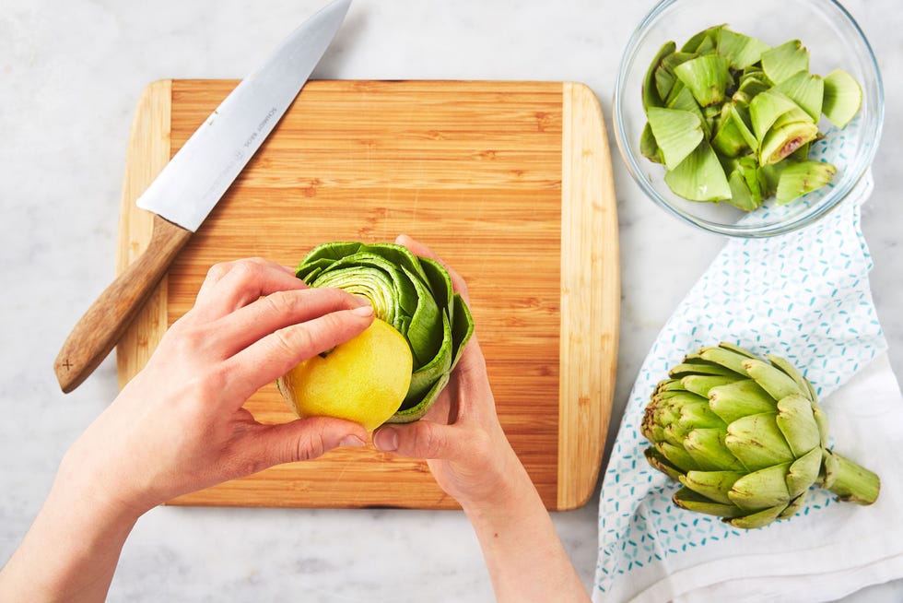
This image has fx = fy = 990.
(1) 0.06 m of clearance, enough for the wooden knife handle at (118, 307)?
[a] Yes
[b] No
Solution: a
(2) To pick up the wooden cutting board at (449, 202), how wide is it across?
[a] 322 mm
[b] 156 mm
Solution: a
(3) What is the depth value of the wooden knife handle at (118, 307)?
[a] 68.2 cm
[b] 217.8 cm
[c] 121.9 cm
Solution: a
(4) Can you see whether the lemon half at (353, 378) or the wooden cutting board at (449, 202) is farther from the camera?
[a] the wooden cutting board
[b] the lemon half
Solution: a
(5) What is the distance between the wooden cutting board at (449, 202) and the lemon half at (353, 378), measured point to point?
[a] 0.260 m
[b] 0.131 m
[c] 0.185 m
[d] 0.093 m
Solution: a
